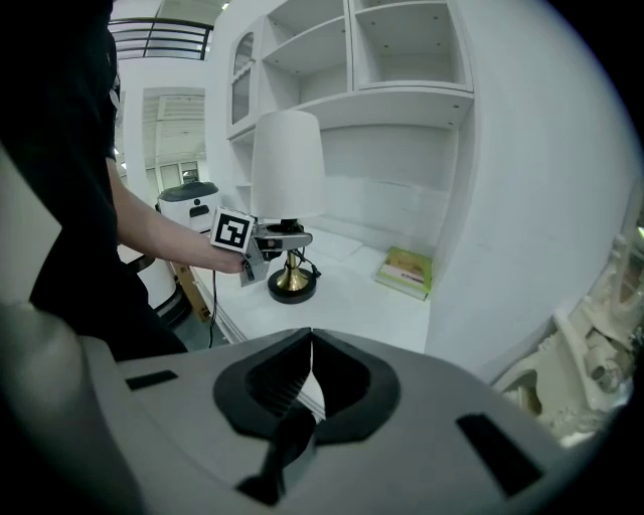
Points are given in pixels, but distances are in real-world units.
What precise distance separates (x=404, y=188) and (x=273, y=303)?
58.9 cm

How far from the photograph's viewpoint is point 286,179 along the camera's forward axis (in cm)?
21.7

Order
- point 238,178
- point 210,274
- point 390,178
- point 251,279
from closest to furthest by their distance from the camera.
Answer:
point 251,279 → point 210,274 → point 390,178 → point 238,178

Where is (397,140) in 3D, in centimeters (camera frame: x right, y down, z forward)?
(28.5, -42.5, 44.0)

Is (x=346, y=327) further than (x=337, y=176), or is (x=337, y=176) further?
(x=337, y=176)

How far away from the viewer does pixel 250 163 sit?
28.93 inches

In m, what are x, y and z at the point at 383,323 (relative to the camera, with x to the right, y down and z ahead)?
(0.146, 0.153, 0.317)

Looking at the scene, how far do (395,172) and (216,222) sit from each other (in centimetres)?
59.4

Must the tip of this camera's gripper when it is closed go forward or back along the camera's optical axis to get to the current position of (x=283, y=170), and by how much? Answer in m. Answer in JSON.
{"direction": "forward", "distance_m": 0.106}

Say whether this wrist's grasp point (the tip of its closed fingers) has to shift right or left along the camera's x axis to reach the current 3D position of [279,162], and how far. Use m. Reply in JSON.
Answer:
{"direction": "left", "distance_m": 0.055}

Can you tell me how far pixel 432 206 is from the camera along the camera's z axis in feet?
1.527

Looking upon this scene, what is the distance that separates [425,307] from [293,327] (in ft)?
1.115

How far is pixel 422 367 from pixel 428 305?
0.395m

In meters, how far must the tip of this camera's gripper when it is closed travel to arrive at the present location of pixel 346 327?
0.239

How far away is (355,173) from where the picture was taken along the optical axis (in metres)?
0.588

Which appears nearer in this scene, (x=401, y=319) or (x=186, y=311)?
(x=401, y=319)

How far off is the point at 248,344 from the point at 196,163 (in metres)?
5.610

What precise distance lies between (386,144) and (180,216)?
53.93 inches

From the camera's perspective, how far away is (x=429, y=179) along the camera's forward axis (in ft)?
1.435

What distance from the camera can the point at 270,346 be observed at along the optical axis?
0.077 m

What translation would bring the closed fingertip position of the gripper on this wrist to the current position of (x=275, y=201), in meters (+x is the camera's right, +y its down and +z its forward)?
(-0.064, -0.140, 0.121)

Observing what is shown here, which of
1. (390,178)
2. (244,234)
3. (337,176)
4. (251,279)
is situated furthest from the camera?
(337,176)

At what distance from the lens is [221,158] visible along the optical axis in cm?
113.1

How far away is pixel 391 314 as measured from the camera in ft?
1.102

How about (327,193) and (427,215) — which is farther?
(327,193)

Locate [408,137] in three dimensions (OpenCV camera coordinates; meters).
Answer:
(0.315, -0.427, 0.416)

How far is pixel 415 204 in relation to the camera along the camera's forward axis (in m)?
0.500
